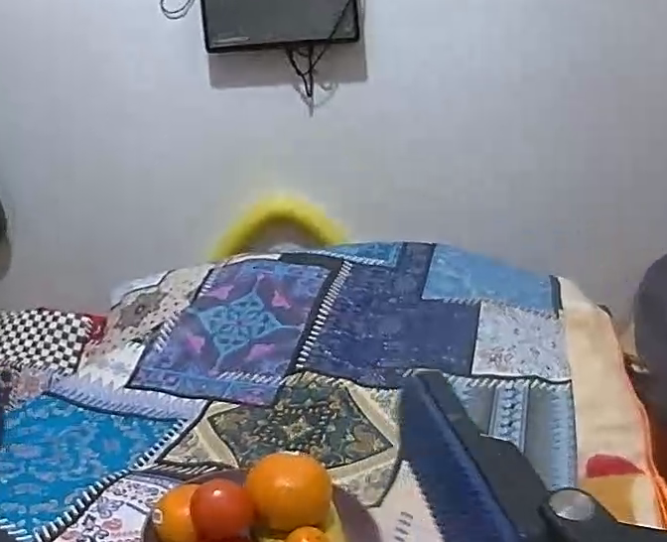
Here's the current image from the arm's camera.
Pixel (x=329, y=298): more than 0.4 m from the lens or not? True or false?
true
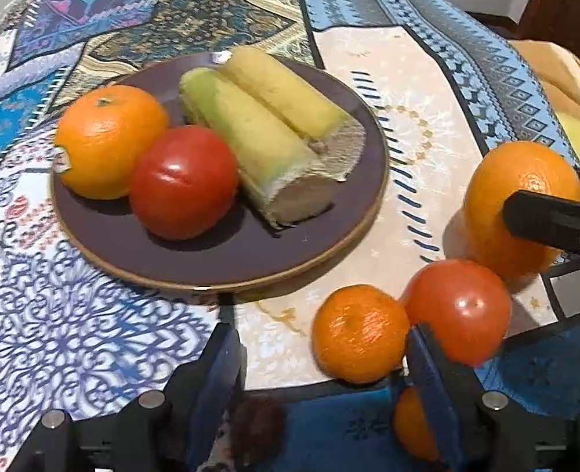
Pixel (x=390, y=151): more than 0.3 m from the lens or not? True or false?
false
